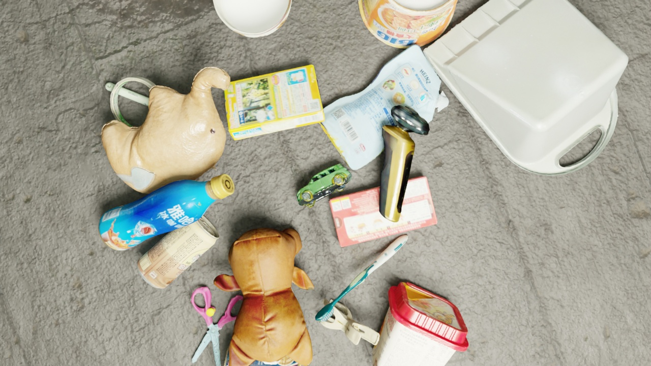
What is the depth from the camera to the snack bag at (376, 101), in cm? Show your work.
Opposite edges: (333, 144), (436, 72)
Physical size across the view ≈ 18.9 cm
Size in pixels = √((436 − 333)² + (144 − 72)²) = 126 px
Focal length ≈ 470 px
Distance from the camera = focal length × physical size / size in pixels = 470 × 18.9 / 126 = 70.5 cm
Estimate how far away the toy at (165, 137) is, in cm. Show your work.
Opposite edges: (101, 130), (225, 130)
Physical size across the view ≈ 17.8 cm
Size in pixels = 225 − 101 = 124 px
Distance from the camera = focal length × physical size / size in pixels = 470 × 17.8 / 124 = 67.5 cm
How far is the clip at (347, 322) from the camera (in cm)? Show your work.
Opposite edges: (332, 314), (377, 344)
Physical size across the view ≈ 7.9 cm
Size in pixels = √((377 − 332)² + (344 − 314)²) = 54 px
Distance from the camera = focal length × physical size / size in pixels = 470 × 7.9 / 54 = 68.8 cm
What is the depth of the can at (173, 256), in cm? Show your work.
Opposite edges: (144, 280), (210, 221)
Physical size across the view ≈ 13.2 cm
Size in pixels = √((210 − 144)² + (280 − 221)²) = 89 px
Distance from the camera = focal length × physical size / size in pixels = 470 × 13.2 / 89 = 69.7 cm
